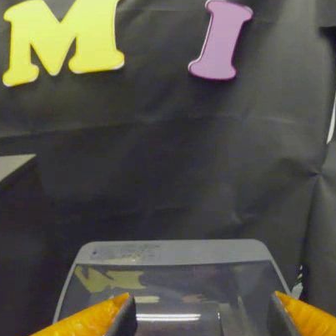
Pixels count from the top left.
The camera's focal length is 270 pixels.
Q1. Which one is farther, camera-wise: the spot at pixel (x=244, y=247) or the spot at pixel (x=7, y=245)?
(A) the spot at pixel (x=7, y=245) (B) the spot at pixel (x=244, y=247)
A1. (B) the spot at pixel (x=244, y=247)

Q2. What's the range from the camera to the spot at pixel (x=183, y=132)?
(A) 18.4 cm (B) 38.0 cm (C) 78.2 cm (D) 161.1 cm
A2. (C) 78.2 cm

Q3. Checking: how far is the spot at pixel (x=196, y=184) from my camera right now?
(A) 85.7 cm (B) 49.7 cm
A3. (A) 85.7 cm

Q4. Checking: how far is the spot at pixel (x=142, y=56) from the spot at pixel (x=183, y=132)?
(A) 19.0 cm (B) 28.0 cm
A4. (B) 28.0 cm

